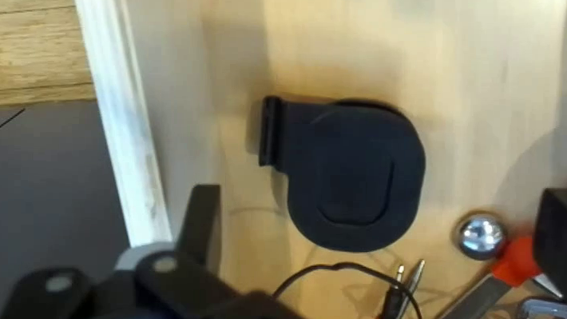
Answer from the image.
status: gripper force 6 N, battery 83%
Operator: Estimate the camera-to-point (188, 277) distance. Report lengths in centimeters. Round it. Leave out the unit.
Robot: 11
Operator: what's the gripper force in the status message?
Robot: 6 N
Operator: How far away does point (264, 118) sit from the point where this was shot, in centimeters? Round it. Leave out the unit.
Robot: 23
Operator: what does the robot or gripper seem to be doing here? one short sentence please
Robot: it seems to be reaching into a wooden drawer or tray of small items, maybe to pick something up.
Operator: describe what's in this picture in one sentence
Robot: a view from above of a light wooden drawer or tray holding a flat rounded black object, a black cable, a shiny silver ball-like thing and some tools, with dark gripper parts at the edges.
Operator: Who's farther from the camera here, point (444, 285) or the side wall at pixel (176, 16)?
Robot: point (444, 285)
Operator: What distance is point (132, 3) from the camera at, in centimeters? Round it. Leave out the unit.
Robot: 15
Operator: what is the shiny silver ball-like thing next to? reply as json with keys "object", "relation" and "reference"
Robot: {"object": "shiny silver ball-like thing", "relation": "next to", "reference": "red-orange part of a tool"}
